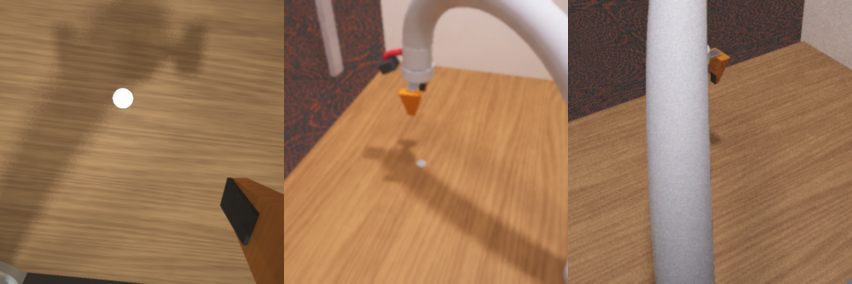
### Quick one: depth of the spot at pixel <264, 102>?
That's 25.5 cm.

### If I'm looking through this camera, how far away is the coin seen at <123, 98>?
Maybe 24.3 cm.

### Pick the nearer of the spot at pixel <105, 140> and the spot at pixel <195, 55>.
The spot at pixel <195, 55>, I think.

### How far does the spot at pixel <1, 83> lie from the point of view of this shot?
I'd say 23.2 cm.

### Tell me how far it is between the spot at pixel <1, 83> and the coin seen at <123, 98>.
About 14.8 cm, straight-line.

